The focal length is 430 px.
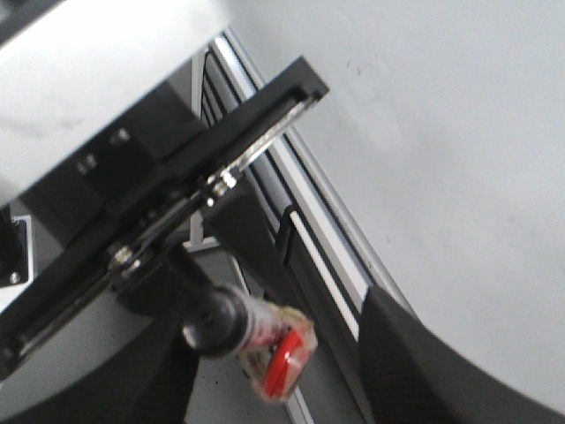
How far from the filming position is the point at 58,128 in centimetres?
7.6

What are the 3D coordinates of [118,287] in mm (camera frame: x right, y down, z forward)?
(-60, 30, 156)

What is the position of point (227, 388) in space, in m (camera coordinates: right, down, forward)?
(-0.143, 0.450, 1.058)

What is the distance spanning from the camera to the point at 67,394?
0.068m

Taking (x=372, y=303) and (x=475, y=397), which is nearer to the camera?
(x=475, y=397)

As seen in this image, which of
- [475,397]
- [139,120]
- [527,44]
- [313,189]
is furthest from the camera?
[313,189]

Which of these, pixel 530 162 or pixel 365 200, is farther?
pixel 365 200

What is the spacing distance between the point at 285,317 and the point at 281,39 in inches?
16.70

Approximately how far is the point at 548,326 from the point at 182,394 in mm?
241

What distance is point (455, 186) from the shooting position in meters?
0.294

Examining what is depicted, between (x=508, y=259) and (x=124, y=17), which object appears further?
(x=508, y=259)

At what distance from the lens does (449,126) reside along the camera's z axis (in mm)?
288

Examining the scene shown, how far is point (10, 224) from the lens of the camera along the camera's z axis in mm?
410

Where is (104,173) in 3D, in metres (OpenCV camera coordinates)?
(-0.058, -0.009, 0.139)

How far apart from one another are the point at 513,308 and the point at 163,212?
233mm

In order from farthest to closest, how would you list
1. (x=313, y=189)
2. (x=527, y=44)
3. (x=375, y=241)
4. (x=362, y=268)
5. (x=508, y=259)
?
(x=313, y=189)
(x=362, y=268)
(x=375, y=241)
(x=508, y=259)
(x=527, y=44)

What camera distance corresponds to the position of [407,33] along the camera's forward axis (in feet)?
1.007

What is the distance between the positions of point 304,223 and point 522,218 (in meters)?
0.309

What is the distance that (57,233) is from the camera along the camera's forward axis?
15.2cm

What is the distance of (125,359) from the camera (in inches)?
3.10

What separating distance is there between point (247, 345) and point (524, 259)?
22.1cm

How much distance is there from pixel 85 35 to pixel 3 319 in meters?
0.115

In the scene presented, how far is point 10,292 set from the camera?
1.340 ft
